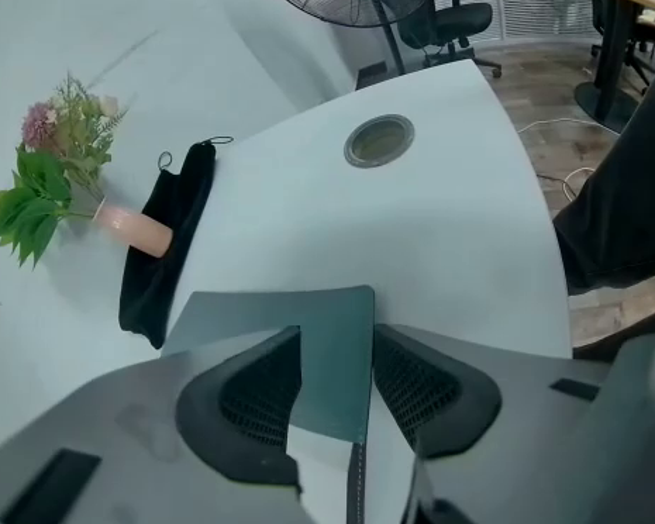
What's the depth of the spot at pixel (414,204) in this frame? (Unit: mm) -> 131 mm
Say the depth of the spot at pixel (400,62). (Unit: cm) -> 78.7 cm
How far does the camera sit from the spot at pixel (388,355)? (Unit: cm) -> 10.4 cm
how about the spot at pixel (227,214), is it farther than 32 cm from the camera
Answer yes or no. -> No
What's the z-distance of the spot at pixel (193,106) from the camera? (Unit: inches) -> 16.1 in
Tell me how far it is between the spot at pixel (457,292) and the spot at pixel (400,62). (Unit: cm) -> 130.0 cm
